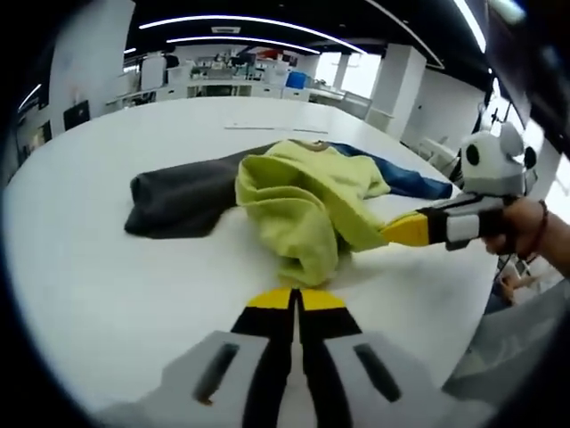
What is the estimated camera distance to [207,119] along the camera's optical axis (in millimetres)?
467

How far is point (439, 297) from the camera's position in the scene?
0.515ft

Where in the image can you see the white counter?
(106, 276)

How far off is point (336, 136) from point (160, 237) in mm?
518

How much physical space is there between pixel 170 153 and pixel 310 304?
1.101 ft

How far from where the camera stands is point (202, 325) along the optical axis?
10.7 centimetres

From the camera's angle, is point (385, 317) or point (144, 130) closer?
point (385, 317)

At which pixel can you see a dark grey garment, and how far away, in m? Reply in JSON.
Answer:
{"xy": [183, 200], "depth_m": 0.174}

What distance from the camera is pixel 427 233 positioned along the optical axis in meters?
0.138

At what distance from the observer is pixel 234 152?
318mm

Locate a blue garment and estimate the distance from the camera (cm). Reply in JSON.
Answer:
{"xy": [405, 182], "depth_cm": 33.0}

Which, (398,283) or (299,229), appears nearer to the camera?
(299,229)

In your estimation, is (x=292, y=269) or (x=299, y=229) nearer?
(x=299, y=229)

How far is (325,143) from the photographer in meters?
0.417

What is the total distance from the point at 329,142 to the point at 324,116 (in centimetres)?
41.4

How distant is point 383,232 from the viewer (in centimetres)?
15.3

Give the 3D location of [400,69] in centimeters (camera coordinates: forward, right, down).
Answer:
(270.4, 231.1, -306.5)

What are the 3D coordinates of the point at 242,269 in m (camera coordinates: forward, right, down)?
(0.152, -0.044, 0.050)

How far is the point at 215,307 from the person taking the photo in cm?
12.1

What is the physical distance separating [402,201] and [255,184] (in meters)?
0.275
